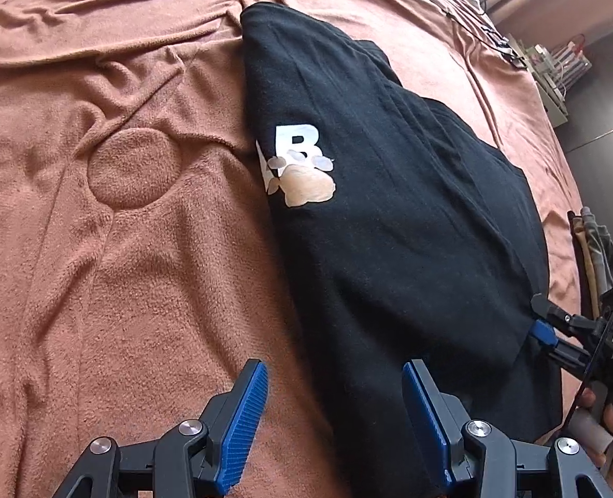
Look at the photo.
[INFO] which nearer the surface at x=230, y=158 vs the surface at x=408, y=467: surface at x=408, y=467
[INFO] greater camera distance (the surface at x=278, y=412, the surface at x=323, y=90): surface at x=323, y=90
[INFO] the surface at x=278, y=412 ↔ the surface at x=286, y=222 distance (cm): 10.4
